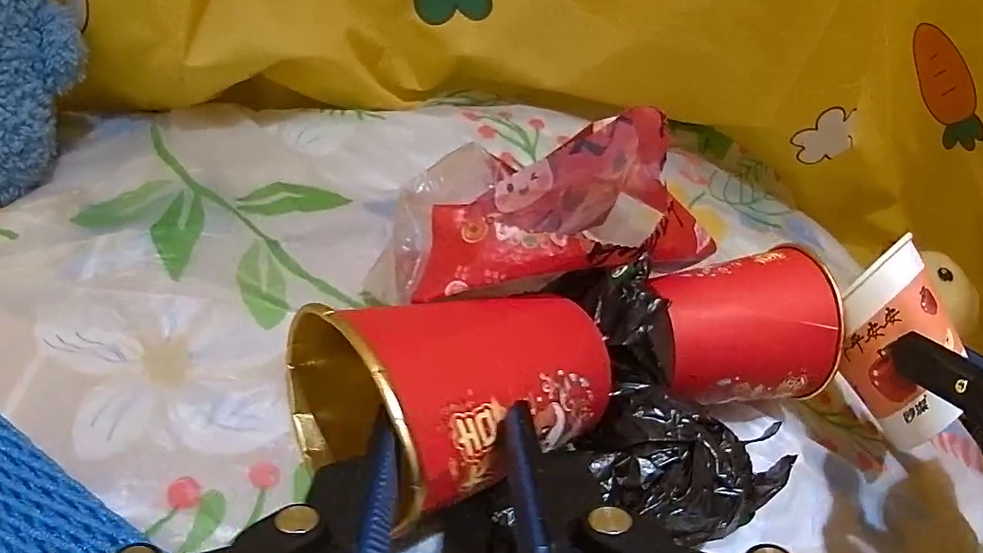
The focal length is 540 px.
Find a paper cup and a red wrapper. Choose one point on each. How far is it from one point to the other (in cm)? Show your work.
Paper cup: pixel (448, 365), depth ~ 12.3 cm
Red wrapper: pixel (594, 202), depth ~ 17.7 cm
Offset across the image ~ 6.8 cm
Depth offset = 17.7 - 12.3 = 5.4 cm
Distance = sqrt(offset across the image**2 + depth offset**2) = sqrt(6.8**2 + 5.4**2) = 8.7 cm
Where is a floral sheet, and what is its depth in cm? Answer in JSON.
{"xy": [120, 310], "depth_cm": 18.0}
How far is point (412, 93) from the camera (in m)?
0.348
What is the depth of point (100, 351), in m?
0.166
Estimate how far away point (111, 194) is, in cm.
22.5
